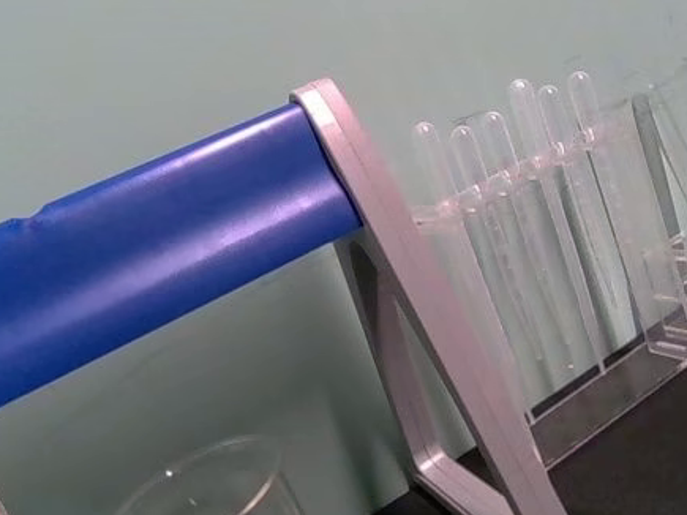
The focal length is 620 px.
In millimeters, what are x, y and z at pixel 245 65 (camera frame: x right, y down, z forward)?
(-71, -140, 458)

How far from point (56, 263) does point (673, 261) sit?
0.497 meters

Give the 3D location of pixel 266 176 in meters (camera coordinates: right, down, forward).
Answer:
(-0.035, -0.037, 0.289)

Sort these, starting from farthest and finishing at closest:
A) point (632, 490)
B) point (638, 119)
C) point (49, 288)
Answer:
point (638, 119) → point (632, 490) → point (49, 288)

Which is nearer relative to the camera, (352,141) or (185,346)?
(352,141)

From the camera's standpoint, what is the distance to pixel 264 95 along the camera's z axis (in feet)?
1.519

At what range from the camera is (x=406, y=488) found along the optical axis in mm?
511

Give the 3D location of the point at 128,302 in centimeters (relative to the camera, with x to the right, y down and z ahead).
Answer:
(-9.0, 1.9, 26.7)

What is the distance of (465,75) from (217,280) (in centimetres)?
32.7

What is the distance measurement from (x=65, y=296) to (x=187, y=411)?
0.215 metres

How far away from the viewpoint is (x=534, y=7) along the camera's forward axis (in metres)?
0.534

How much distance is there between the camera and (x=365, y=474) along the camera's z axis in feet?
1.642

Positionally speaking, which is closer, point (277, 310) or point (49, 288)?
point (49, 288)

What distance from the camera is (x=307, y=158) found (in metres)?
0.294

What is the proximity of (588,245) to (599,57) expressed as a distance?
177mm

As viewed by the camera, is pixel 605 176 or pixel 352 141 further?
pixel 605 176

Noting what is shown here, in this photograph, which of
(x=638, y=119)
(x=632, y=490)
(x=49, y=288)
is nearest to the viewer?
(x=49, y=288)

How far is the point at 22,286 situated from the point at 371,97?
1.020ft

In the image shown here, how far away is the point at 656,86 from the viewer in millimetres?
582

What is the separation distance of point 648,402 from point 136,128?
0.421 m

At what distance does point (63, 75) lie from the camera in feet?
1.382

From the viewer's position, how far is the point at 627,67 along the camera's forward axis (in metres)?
0.571

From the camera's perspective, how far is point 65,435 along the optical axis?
0.428m
